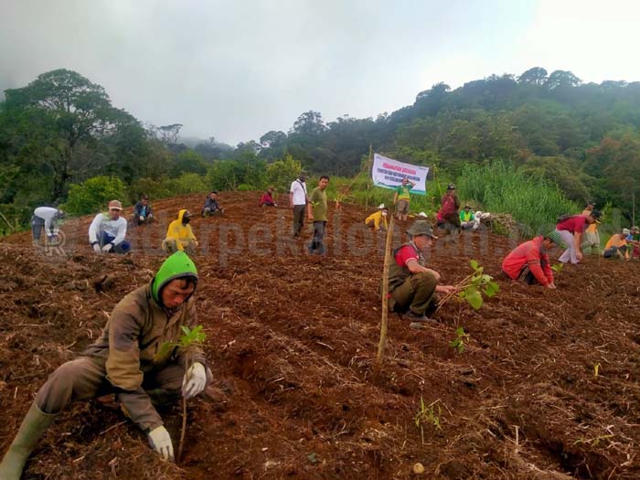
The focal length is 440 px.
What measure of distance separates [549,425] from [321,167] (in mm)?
29449

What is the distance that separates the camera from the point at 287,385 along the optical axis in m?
2.97

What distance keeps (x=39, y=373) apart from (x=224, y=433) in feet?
4.41

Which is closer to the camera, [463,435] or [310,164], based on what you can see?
[463,435]

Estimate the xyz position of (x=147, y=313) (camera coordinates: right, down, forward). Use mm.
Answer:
(-907, 385, 2316)

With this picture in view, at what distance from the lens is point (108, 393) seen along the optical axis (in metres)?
2.35

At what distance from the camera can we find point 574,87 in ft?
144

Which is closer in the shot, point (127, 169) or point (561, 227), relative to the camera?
point (561, 227)

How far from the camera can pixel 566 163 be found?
2180 centimetres

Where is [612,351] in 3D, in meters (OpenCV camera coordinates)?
(2.64, 1.01, 3.98)

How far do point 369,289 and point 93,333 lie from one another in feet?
9.89

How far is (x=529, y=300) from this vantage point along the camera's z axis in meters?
5.33

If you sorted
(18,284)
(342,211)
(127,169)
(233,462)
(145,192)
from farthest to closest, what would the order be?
(127,169)
(145,192)
(342,211)
(18,284)
(233,462)

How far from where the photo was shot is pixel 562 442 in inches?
102

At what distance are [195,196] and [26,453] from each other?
16.5m

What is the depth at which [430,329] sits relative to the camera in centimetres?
416

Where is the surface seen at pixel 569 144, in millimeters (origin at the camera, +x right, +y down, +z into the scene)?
(16523, -6306, 29188)

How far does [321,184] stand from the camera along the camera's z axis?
711 centimetres

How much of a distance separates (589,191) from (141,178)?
2284 cm

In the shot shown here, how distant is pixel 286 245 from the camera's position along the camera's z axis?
8258 millimetres

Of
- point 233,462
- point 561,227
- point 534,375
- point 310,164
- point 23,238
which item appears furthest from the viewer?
point 310,164

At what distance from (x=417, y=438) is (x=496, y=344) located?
182 centimetres

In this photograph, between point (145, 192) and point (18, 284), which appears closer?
point (18, 284)
